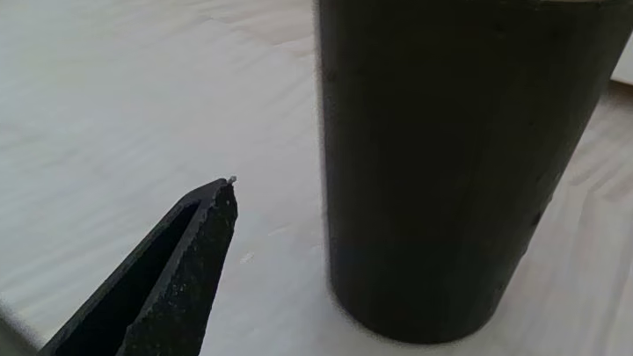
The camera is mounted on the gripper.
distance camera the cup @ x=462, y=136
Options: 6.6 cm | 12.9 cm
12.9 cm
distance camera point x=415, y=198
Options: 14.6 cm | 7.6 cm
14.6 cm
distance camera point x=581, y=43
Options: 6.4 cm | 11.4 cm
11.4 cm
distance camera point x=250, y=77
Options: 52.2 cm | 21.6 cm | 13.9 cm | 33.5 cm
33.5 cm
